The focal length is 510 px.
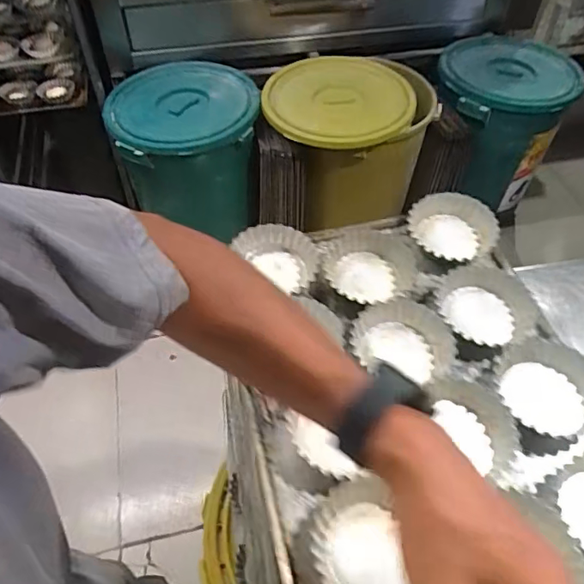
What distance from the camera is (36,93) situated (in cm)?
129.6

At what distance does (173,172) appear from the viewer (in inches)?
51.73

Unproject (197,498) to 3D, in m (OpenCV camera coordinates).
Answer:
(-0.236, 0.518, 1.292)

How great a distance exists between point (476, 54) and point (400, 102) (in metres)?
0.428

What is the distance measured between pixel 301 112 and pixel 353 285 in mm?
902

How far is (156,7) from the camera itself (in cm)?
132.1

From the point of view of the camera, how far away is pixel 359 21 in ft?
4.964

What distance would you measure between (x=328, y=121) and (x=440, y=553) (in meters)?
1.255

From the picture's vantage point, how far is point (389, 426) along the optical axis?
26.5 cm

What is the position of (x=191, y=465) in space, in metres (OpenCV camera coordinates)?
(-0.258, 0.445, 1.316)

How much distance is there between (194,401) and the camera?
1412 mm

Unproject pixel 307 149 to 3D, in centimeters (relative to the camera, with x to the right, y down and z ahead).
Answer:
(4.2, -38.0, 136.6)

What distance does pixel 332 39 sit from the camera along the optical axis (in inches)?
60.88

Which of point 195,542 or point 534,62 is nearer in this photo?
point 195,542

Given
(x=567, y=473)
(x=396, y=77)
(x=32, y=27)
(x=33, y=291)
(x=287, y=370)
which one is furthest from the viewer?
(x=396, y=77)

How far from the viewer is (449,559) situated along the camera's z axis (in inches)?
9.22

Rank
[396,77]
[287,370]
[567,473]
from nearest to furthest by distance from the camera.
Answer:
[287,370] < [567,473] < [396,77]

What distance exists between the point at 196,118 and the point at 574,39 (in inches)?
57.12

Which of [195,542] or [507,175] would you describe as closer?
[195,542]

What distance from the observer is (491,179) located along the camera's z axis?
1664 millimetres

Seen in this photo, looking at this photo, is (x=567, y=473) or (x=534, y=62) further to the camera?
(x=534, y=62)

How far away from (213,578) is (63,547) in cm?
41.6

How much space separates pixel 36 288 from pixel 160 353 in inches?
52.19
